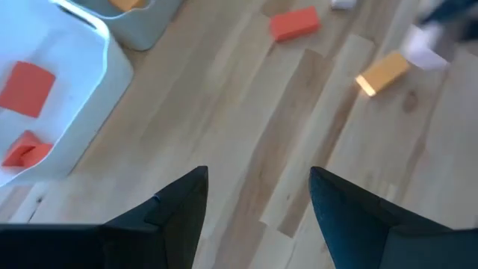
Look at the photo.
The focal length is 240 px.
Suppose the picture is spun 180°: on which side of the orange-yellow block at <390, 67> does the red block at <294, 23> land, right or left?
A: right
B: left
A
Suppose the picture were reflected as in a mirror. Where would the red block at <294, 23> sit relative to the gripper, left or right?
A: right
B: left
B
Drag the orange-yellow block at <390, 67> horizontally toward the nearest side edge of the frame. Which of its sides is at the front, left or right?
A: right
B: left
A
